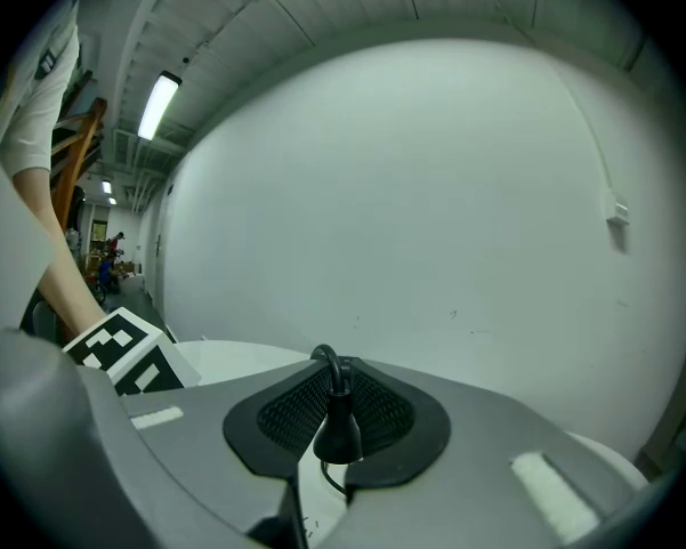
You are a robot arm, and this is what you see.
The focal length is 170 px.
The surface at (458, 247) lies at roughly 14.8 inches from the camera.
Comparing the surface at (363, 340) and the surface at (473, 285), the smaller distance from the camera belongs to the surface at (473, 285).
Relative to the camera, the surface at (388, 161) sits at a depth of 17.5 inches.
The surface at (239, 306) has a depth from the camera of 27.4 inches.
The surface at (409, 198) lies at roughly 16.7 inches from the camera.
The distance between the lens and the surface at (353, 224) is 19.2 inches.
